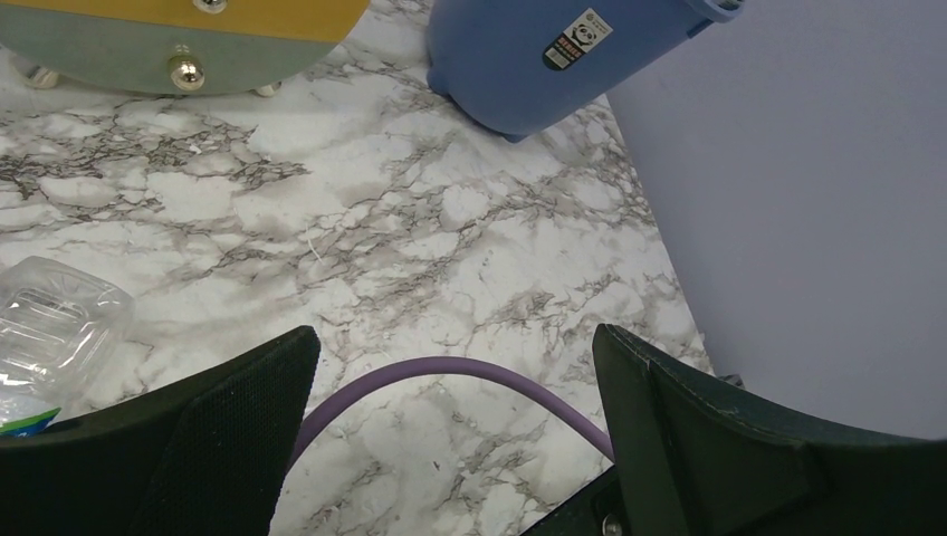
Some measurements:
Looking across the image horizontally, which side of the gripper fingers is the sticker near (586, 32) on?
right
Hey, how would you shift the sticker near (586, 32) so it ends up where the blue bin near (531, 56) is? Use the camera's left/right, up/down and forward/back. (Unit: centimeters) No need to be exact.
5cm left; 0cm down; 4cm forward
